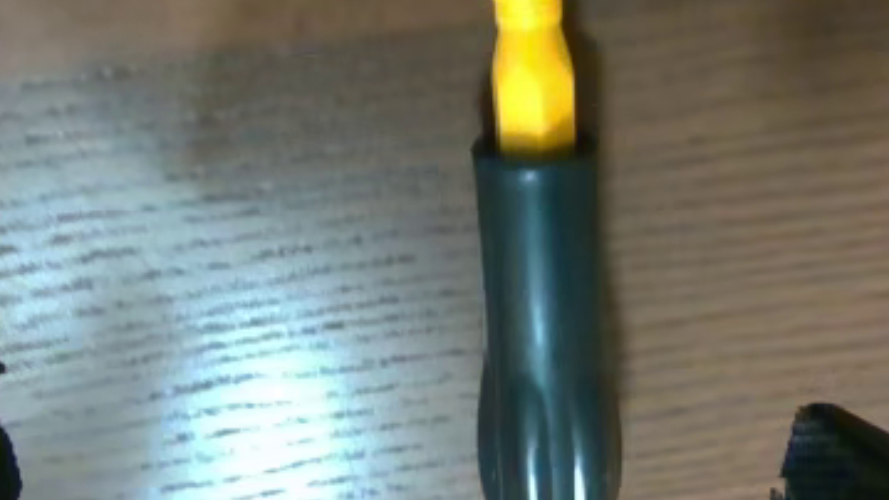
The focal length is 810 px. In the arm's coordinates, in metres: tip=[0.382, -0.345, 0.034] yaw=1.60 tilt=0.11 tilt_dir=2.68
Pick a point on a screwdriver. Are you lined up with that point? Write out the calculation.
Screwdriver: pixel (550, 404)
Where the gripper would land: (378, 304)
Error right in the picture: about 0.026 m
Error up in the picture: about -0.008 m
Picture right, in the arm's axes = (cos(yaw), sin(yaw)) = (cos(1.60), sin(1.60)) = (-0.029, 1.000)
Picture up, in the arm's axes = (-sin(yaw), cos(yaw)) = (-1.000, -0.029)
Move = error right * picture right + error up * picture up = 0.026 * (-0.029, 1.000) + (-0.008) * (-1.000, -0.029) = (0.007, 0.026) m
Target = tip + move = (0.382, -0.345) + (0.007, 0.026) = (0.389, -0.319) m
Length of the move = sqrt(0.007^2 + 0.026^2) = 0.027 m
Lined up (within 0.02 m)? 0.027 >= 0.02, so no
